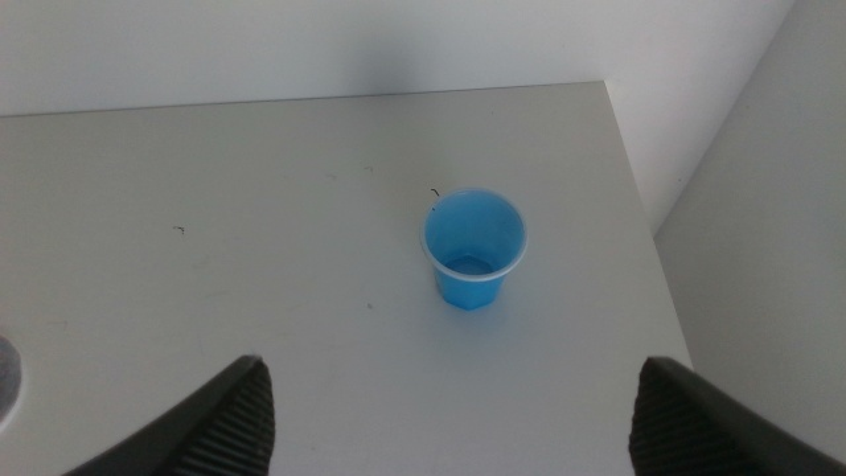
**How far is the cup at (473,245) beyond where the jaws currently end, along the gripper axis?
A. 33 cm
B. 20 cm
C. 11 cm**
A

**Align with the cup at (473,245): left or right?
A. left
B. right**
B

